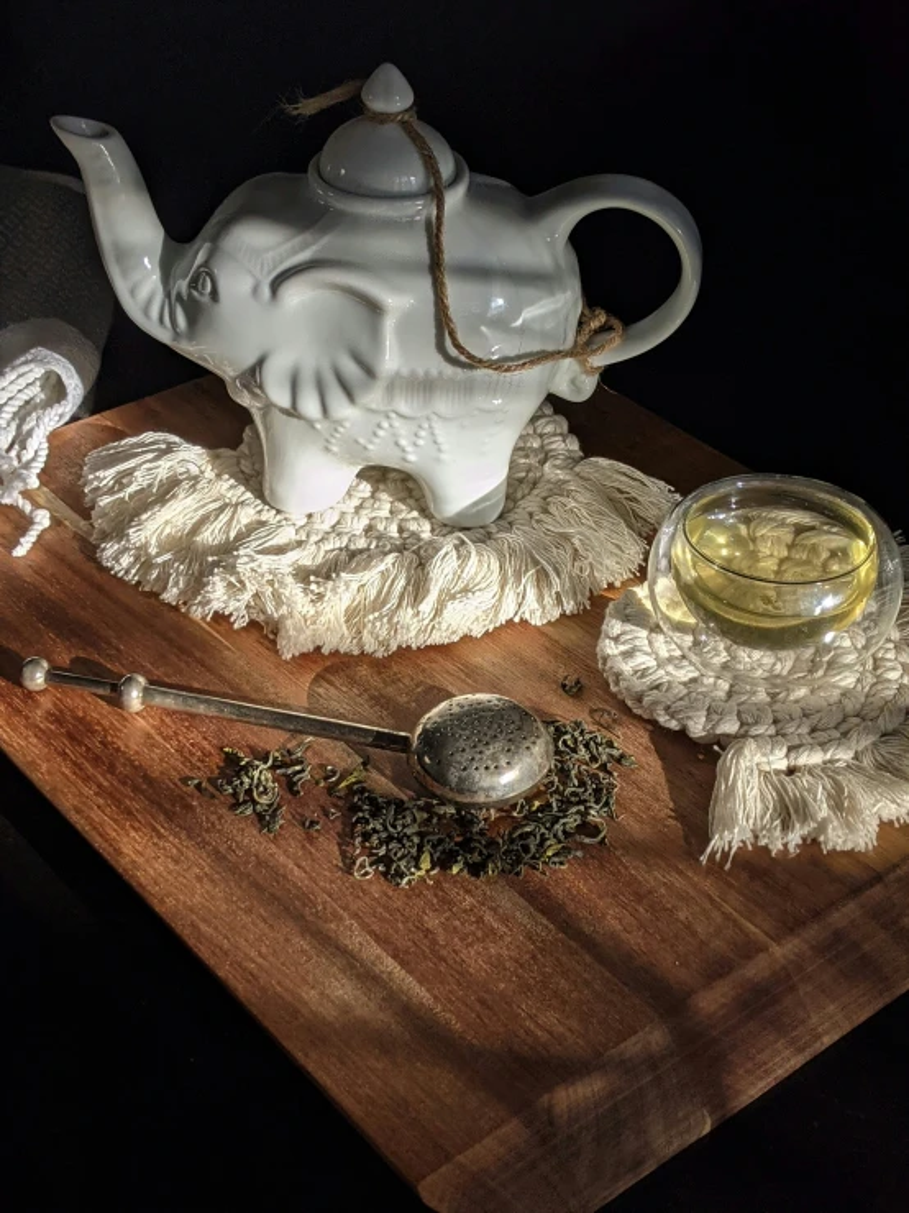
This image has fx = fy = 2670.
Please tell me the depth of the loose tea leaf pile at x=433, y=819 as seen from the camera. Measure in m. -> 0.889 metres
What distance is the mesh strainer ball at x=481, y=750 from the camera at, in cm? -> 89.1 centimetres
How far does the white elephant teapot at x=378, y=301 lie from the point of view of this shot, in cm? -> 91.7 centimetres
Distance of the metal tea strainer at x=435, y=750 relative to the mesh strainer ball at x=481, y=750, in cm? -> 1.6 centimetres
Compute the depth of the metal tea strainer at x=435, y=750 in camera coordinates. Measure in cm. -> 89.5 centimetres
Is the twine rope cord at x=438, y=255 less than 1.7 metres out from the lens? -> Yes
